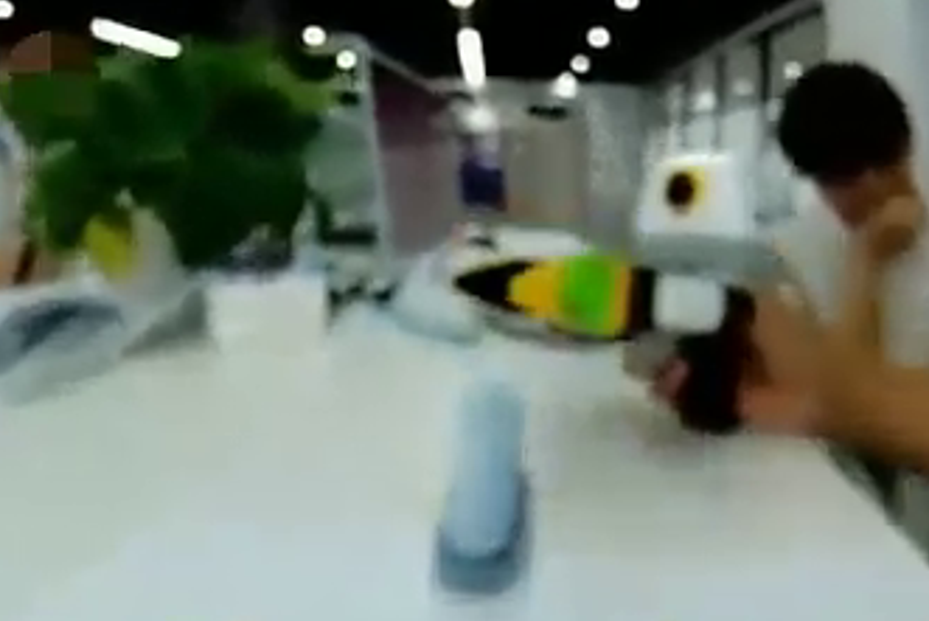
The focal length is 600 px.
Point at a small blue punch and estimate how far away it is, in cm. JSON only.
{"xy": [481, 487], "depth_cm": 17.3}
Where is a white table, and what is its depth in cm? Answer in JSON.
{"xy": [4, 602], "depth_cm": 14.6}
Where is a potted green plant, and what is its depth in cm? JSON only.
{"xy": [183, 150], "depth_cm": 37.7}
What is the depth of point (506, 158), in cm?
673.4
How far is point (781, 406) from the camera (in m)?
0.299
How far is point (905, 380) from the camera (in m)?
0.284
